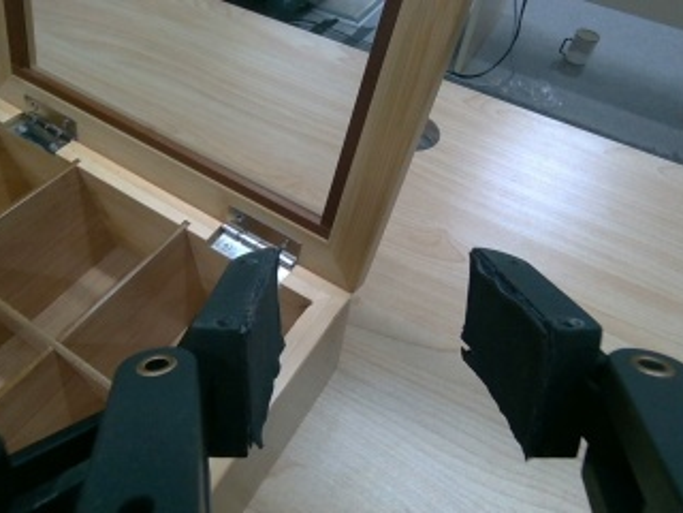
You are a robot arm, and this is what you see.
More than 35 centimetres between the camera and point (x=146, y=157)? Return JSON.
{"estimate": false}
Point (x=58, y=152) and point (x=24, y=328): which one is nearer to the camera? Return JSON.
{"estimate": "point (x=24, y=328)"}
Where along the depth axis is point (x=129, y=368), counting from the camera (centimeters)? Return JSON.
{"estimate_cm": 7}
